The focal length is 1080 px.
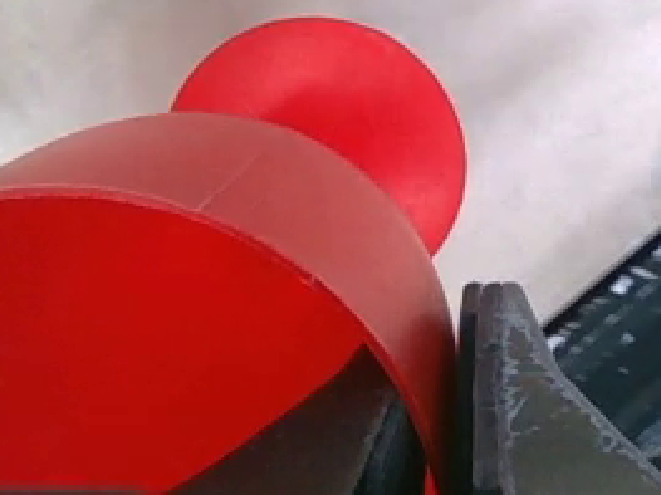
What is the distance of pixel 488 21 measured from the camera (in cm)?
33.5

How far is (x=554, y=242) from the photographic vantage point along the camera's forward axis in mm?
368

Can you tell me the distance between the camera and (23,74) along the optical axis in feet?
1.002

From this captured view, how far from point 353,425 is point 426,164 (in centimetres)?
16.7

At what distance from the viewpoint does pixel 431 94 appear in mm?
258

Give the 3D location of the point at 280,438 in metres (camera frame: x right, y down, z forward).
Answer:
(-0.004, 0.016, 0.096)

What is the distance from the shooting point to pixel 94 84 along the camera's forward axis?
1.019ft

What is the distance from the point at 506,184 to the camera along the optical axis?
0.355m

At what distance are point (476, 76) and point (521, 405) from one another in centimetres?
25.2

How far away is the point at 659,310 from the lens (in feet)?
1.261

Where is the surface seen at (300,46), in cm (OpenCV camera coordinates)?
(-0.6, -4.8, 25.7)

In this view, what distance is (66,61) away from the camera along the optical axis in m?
0.307

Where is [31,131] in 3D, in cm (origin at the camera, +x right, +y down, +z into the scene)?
(-8.0, -3.2, 31.1)

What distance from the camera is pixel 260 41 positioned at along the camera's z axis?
260 millimetres
